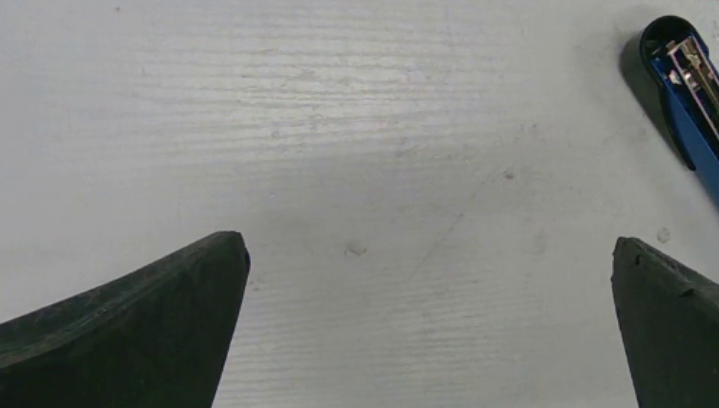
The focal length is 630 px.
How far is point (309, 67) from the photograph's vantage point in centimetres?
25.4

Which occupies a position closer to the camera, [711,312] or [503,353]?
[711,312]

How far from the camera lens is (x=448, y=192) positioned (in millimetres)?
260

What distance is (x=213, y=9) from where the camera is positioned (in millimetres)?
251

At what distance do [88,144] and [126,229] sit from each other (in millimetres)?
35

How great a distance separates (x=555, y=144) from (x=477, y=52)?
0.05 m

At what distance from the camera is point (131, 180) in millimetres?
256

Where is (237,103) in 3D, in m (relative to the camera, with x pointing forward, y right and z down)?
(0.254, -0.047, -0.040)

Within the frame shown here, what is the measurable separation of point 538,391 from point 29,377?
23.0 cm

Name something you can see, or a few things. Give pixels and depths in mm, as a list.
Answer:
- table (274, 39): 253 mm

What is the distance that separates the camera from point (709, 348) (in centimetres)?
8.8

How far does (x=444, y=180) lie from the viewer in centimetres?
25.9

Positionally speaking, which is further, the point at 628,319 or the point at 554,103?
the point at 554,103

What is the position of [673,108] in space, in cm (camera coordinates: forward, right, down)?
(24.2, 13.0, -3.9)

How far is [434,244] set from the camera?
0.26 meters

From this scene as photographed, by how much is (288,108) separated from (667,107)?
0.16 meters

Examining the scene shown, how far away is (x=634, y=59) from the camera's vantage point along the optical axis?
257 mm

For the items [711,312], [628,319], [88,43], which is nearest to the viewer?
[711,312]
